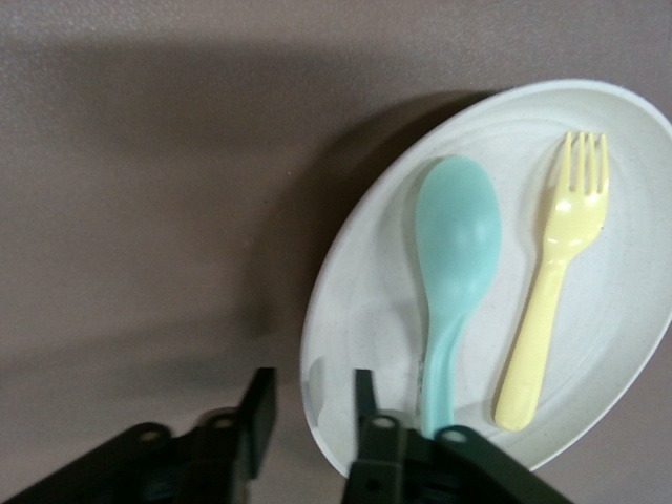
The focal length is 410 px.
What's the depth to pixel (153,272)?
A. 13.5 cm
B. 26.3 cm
A
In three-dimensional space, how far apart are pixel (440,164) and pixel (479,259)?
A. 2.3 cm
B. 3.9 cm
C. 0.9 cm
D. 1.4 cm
B
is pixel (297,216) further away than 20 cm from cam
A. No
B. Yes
A
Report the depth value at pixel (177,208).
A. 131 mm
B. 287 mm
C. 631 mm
A
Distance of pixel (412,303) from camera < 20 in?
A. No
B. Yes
B
